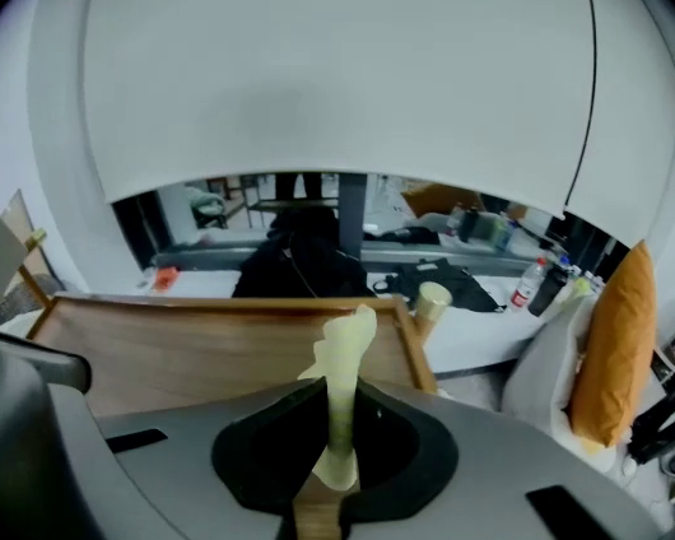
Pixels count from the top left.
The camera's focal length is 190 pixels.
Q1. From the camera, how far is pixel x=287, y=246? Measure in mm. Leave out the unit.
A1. 572

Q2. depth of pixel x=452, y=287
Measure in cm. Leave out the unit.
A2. 58.7

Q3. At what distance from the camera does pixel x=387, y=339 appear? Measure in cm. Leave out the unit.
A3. 15.9

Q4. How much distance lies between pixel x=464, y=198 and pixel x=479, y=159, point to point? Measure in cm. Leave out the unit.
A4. 73.6

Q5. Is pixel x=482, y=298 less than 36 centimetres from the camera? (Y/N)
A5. N

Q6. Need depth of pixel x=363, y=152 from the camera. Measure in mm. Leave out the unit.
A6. 411

